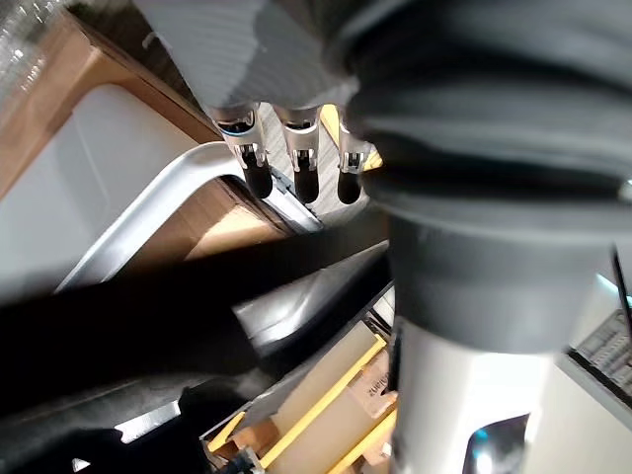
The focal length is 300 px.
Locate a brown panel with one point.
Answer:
(35, 118)

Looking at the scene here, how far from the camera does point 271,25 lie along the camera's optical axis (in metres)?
0.063

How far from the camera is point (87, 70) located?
39.8 cm

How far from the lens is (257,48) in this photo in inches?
2.78

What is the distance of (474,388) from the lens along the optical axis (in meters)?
0.064

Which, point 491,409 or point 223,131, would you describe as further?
point 223,131

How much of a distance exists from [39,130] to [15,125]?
2.45 inches

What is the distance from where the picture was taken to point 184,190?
0.278 metres

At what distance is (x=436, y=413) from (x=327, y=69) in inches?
3.32

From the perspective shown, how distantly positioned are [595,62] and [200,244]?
0.318 meters

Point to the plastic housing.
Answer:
[144,219]

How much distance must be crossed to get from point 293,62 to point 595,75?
5.9cm

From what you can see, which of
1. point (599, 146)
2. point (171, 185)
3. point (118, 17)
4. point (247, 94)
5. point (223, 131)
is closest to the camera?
point (599, 146)

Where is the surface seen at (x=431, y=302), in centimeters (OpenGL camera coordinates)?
(2.3, -1.2, -6.4)

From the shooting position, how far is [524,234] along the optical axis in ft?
0.166

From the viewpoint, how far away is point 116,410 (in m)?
0.113

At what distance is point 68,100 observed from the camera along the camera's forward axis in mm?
388

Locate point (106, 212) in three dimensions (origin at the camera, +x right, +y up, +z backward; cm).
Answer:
(-20.3, 3.1, -27.6)

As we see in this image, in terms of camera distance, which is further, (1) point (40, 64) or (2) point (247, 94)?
(1) point (40, 64)
